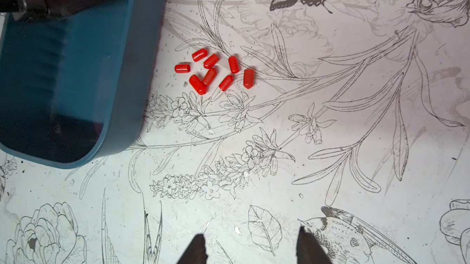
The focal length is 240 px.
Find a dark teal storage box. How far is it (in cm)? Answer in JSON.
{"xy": [74, 66], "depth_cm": 32.2}
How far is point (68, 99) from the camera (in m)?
0.319
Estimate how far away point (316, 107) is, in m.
0.245
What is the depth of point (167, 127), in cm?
28.3
